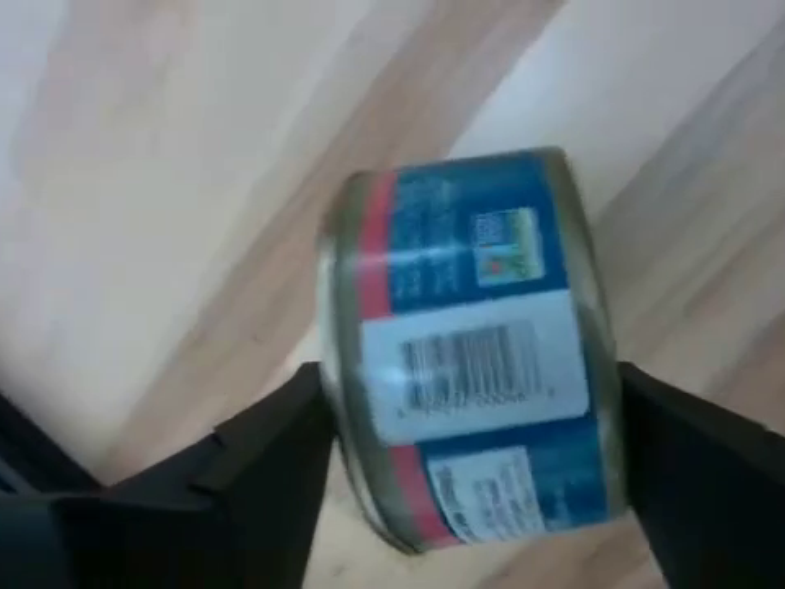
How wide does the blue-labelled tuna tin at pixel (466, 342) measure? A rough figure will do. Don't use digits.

Four centimetres.

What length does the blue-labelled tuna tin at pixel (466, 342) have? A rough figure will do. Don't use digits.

Seven centimetres.

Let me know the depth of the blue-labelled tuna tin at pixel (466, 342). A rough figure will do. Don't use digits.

Eight centimetres.

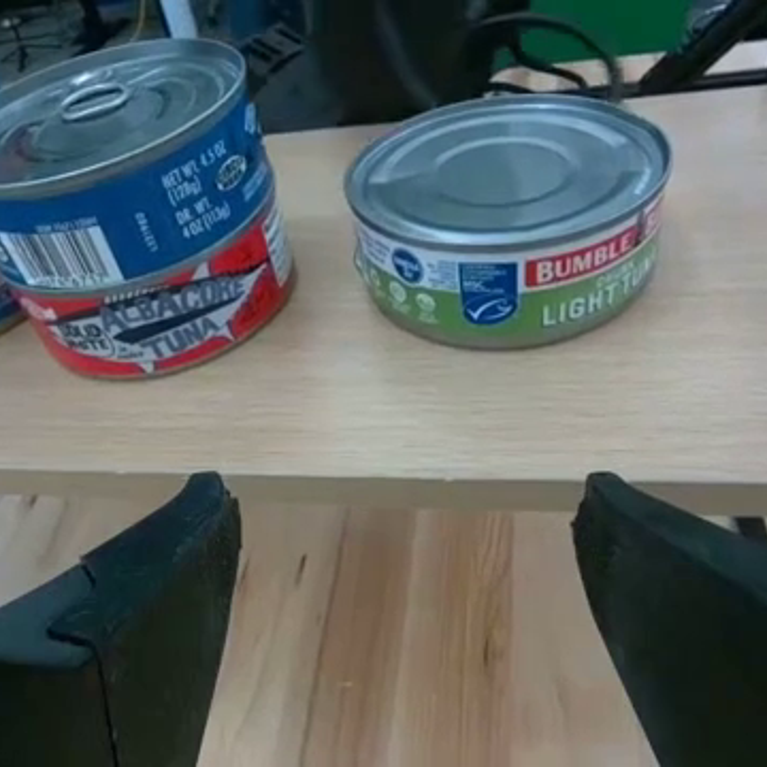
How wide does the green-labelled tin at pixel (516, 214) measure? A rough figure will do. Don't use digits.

Seven centimetres.

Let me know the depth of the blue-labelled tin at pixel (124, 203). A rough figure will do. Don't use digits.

Sixteen centimetres.

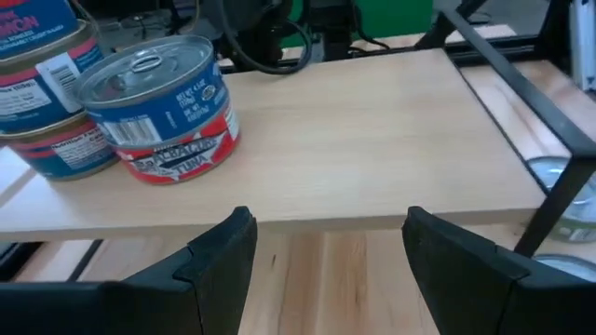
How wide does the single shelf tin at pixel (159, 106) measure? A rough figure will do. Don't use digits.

Seven centimetres.

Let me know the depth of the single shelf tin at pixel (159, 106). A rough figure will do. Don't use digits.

Fifteen centimetres.

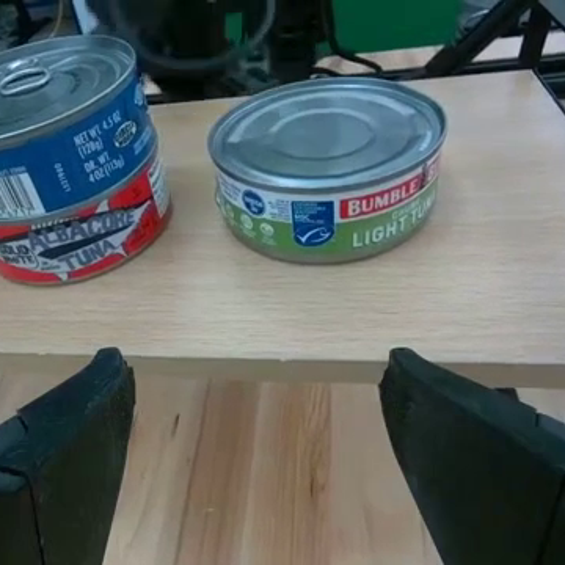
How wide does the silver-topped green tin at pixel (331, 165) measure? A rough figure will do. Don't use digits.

Seven centimetres.

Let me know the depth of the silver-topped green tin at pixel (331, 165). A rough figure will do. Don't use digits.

Sixteen centimetres.

